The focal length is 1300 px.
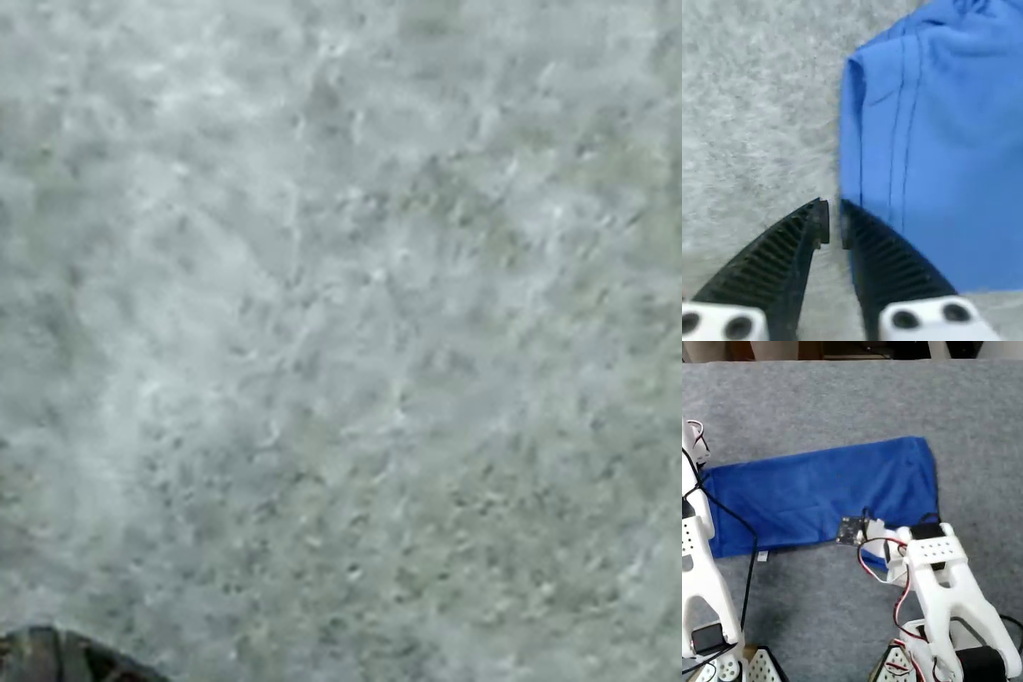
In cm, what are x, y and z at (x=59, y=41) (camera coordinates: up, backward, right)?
(2.8, -12.0, -2.6)

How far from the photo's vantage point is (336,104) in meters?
0.125

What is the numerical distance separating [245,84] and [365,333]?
0.026 metres

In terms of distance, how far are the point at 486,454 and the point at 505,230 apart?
2.2cm

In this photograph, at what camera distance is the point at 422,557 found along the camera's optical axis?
132 mm

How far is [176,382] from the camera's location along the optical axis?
12.4cm

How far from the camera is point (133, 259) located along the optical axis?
0.122 meters

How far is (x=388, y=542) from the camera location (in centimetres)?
13.1

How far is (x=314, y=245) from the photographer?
0.413 ft

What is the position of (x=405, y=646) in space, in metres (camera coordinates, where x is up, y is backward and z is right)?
(-0.031, -0.132, 0.007)

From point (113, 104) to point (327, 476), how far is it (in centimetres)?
4.1

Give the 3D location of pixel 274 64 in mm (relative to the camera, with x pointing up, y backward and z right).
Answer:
(25, -124, -6)

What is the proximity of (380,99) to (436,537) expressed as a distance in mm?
43

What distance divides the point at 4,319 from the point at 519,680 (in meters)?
0.064

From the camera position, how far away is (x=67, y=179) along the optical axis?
121 mm

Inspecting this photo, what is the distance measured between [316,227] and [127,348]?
21mm

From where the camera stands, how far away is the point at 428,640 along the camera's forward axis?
13.3cm

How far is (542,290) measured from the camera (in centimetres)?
13.2
